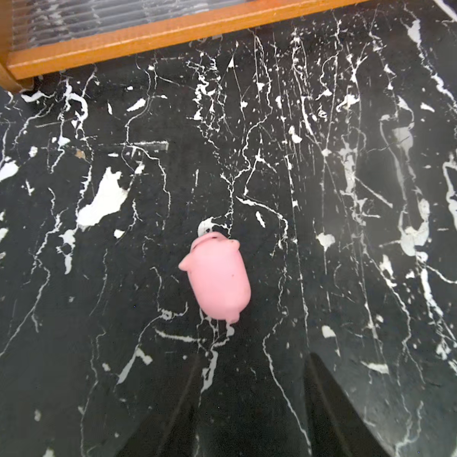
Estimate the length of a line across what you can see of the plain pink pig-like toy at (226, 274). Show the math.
Real size ≈ 2.8 cm
Opposite edges: (194, 292), (244, 265)
Size in pixels = sqrt((244 - 194)^2 + (292 - 265)^2) = 57 px
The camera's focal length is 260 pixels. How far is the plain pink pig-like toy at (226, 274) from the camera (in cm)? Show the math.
Depth = focal length * real size / size in pixels = 260 * 2.8 / 57 = 12.8 cm
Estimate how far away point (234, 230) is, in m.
0.163
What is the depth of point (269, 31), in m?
0.219
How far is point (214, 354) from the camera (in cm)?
14.1
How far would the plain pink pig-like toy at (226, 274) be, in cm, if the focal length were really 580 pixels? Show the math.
Depth = focal length * real size / size in pixels = 580 * 2.8 / 57 = 28.5 cm
